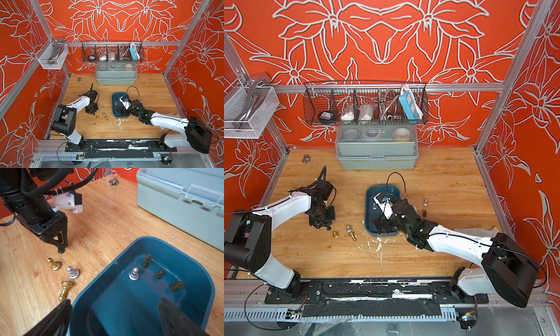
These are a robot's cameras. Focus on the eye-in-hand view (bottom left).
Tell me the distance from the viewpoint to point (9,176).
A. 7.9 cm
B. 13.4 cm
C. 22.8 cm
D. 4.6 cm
B.
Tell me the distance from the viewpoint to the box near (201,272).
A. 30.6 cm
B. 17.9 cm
B.
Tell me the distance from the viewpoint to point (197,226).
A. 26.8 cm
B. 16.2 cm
A.
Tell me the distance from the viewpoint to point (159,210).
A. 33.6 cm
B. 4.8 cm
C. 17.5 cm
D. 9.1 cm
A.
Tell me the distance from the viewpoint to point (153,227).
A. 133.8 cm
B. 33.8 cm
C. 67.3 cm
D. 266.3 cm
B.
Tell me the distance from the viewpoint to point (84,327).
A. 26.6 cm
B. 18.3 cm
B.
